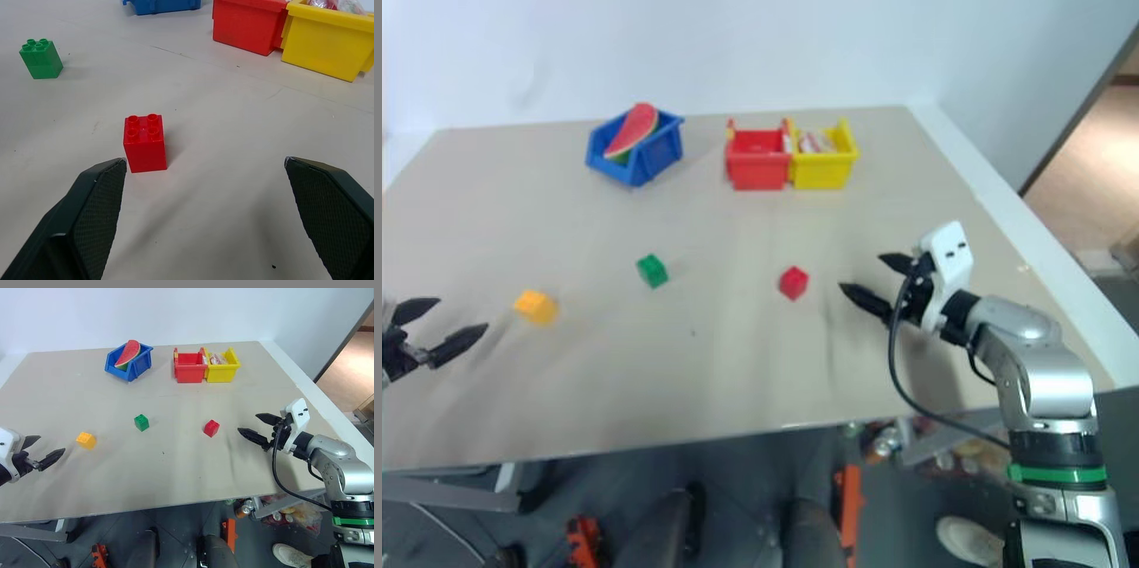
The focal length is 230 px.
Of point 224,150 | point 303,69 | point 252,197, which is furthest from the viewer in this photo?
point 303,69

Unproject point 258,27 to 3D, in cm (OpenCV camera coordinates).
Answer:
(10.2, -15.8, 32.2)

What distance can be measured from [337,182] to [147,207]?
121mm

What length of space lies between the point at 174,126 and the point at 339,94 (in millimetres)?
201

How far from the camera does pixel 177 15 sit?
45.0cm

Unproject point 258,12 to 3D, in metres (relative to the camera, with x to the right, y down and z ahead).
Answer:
(0.099, -0.173, 0.312)

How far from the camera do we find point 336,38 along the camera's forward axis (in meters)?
0.276

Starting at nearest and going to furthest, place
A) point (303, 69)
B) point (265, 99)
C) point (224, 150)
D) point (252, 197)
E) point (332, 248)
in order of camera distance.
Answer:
point (332, 248) → point (252, 197) → point (224, 150) → point (265, 99) → point (303, 69)

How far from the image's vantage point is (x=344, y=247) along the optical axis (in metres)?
0.065

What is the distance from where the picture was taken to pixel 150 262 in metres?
0.134

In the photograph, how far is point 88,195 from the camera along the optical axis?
0.066 metres

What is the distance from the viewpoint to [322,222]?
0.246ft

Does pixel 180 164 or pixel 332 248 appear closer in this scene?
pixel 332 248

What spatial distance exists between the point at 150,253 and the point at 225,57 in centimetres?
27.8

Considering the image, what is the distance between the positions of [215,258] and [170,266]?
1.04 inches

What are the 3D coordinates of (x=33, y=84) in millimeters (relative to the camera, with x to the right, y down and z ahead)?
(-185, -68, 280)

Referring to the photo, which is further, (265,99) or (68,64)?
(68,64)

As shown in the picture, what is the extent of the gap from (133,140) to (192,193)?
56 millimetres

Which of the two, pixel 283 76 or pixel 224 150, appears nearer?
pixel 224 150

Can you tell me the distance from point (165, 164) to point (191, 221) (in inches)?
1.91

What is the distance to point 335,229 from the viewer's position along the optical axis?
69 millimetres

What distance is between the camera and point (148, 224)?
152 mm

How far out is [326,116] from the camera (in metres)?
0.236
